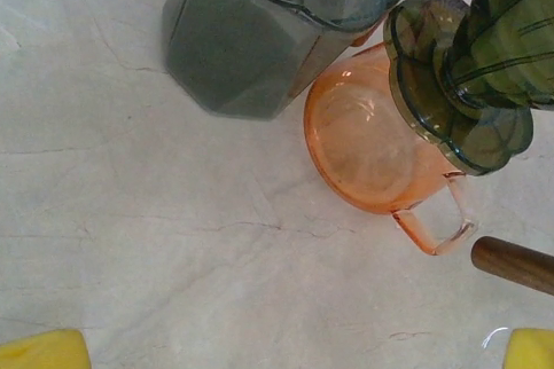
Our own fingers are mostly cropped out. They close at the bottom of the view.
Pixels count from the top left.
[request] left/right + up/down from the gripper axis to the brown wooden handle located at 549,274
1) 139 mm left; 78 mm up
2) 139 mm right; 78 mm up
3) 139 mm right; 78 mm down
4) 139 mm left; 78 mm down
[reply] 3)
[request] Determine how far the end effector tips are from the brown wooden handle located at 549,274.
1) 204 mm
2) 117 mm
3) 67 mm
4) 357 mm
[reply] 1)
